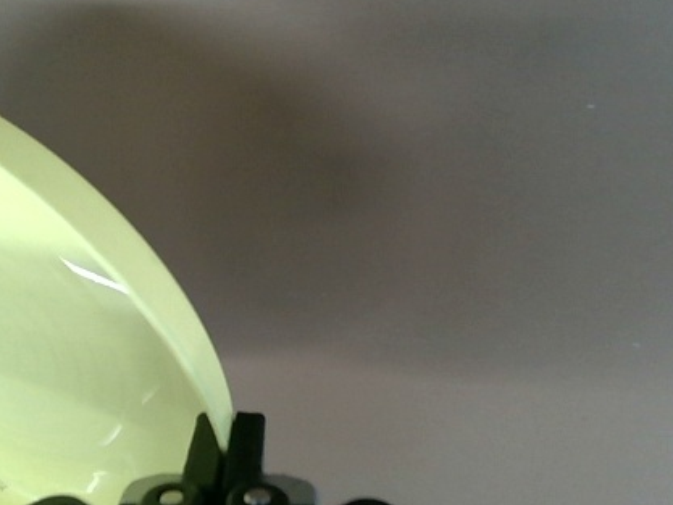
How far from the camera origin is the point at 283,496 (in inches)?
4.75

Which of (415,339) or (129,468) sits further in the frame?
(415,339)

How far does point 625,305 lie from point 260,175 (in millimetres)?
188

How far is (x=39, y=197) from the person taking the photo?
11.4cm

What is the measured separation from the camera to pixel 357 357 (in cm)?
34.2

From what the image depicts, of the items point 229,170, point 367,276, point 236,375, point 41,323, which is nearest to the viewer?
point 41,323

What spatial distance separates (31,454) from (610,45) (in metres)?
0.26

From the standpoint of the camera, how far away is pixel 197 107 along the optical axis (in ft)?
0.89

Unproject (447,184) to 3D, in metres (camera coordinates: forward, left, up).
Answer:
(0.288, -0.050, 0.031)

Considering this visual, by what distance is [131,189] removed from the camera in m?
0.29

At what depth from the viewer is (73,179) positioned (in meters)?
0.12

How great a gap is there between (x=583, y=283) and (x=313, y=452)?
183mm

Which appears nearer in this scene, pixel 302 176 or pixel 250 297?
pixel 302 176

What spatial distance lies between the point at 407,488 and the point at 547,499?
0.271ft

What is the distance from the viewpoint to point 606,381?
0.34 m

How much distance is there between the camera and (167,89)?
0.27 metres

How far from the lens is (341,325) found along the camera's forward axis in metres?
0.33

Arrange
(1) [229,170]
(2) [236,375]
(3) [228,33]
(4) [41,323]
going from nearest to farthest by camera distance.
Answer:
(4) [41,323], (3) [228,33], (1) [229,170], (2) [236,375]

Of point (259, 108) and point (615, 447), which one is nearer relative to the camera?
point (259, 108)

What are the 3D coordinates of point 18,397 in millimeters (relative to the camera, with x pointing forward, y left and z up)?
(186, 98, -45)

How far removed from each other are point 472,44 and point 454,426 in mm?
213

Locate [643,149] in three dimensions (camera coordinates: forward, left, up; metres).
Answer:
(0.277, -0.130, 0.044)

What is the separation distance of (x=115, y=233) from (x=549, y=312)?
0.25 metres
